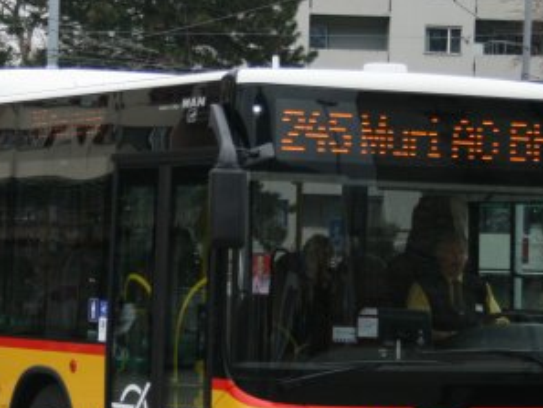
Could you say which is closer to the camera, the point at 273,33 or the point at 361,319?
the point at 361,319

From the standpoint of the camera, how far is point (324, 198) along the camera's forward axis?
12.0m

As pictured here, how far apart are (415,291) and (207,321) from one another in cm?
119

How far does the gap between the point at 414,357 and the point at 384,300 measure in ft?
1.21

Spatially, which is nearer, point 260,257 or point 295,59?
point 260,257

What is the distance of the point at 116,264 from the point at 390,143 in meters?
1.97

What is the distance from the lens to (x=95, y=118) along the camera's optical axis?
13511 mm

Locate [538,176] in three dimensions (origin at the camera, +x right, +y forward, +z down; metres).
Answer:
(1.56, 12.71, -0.16)

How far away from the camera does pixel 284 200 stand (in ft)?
39.3

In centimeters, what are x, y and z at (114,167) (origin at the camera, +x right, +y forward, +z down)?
(-98, 1324, -23)

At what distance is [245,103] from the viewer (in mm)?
12045

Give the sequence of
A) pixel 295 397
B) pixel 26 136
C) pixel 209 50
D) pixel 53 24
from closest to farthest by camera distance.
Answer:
1. pixel 295 397
2. pixel 26 136
3. pixel 53 24
4. pixel 209 50

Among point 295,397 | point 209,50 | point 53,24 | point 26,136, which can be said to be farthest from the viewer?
point 209,50

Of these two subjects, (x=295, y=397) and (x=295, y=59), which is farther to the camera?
(x=295, y=59)

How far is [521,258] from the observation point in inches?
494

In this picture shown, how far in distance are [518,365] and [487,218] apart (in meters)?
0.87

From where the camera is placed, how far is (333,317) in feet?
39.3

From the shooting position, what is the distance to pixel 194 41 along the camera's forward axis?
61021 millimetres

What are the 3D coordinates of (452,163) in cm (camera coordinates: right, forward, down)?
(104, 1245, -23)

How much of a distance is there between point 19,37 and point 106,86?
166ft

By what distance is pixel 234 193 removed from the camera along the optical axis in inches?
455

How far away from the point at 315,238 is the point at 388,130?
807 millimetres

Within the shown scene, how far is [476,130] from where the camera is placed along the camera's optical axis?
1259 centimetres
